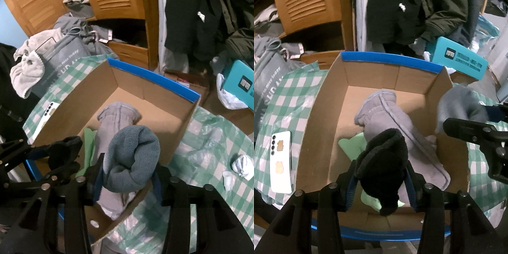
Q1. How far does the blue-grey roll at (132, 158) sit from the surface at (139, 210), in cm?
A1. 19

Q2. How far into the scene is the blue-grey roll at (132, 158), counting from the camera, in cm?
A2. 10

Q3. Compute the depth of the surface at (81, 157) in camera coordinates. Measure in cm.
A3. 28

